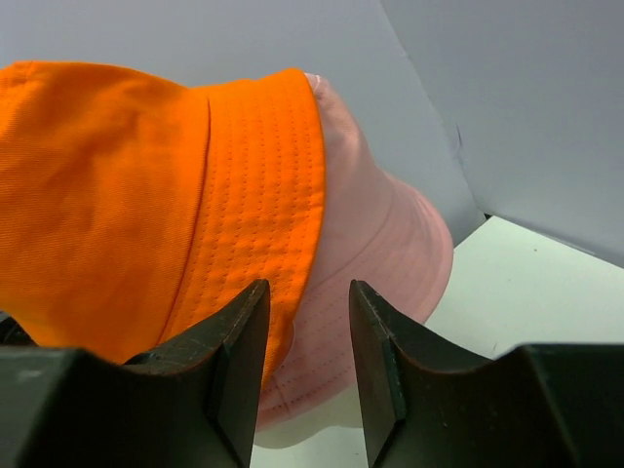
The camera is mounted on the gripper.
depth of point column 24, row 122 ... 5.9 inches
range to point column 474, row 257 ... 25.0 inches
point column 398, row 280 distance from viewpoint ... 8.3 inches
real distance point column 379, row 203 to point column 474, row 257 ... 19.0 inches
